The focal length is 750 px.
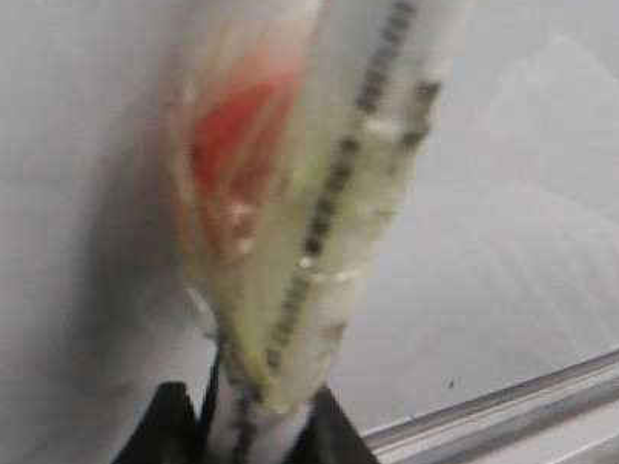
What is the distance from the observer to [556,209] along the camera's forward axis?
190 mm

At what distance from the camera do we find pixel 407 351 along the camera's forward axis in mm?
191

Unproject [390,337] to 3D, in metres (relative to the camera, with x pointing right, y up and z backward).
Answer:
(0.019, -0.025, -0.181)

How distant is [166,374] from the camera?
4.93 inches

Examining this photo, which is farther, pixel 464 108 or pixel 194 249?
pixel 464 108

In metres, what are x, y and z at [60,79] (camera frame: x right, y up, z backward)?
(-0.028, 0.017, -0.083)

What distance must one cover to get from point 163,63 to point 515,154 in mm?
96

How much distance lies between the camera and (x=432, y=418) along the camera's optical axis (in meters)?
0.222

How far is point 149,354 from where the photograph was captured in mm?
120

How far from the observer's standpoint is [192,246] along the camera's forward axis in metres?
0.099

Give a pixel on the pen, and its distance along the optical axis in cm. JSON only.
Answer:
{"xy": [367, 146], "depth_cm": 8.3}

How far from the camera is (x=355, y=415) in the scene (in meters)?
0.195

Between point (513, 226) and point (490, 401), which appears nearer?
point (513, 226)

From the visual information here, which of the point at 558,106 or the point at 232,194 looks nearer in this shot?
the point at 232,194

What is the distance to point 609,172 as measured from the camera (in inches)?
7.58

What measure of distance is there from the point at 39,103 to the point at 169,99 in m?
0.017

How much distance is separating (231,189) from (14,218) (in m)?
0.027

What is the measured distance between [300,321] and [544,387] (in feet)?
0.618
